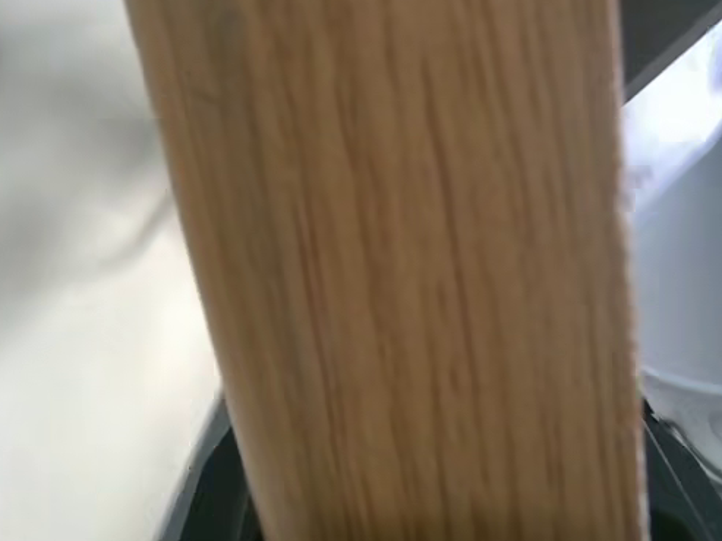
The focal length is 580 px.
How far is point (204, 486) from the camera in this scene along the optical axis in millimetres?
70

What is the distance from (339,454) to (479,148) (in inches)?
1.25

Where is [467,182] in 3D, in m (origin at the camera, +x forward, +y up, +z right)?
(0.052, 0.008, 0.010)

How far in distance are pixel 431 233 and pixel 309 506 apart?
30 millimetres

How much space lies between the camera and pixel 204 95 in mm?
54

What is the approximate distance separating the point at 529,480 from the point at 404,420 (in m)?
0.01

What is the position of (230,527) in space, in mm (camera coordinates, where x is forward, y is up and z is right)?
(63, -28, -14)

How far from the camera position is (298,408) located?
0.06 metres

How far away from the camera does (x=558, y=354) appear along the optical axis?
0.177 feet

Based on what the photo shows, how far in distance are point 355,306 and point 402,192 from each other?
0.037ft

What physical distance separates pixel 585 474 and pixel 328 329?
0.094 feet

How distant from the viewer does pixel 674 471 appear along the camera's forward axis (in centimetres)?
6.7

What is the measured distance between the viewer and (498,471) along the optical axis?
2.15 inches

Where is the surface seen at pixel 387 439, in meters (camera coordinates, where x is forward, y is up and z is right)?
(0.055, -0.016, 0.003)

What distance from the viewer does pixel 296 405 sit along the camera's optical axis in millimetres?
56

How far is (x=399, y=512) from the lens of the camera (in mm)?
56

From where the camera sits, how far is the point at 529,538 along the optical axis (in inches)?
2.20
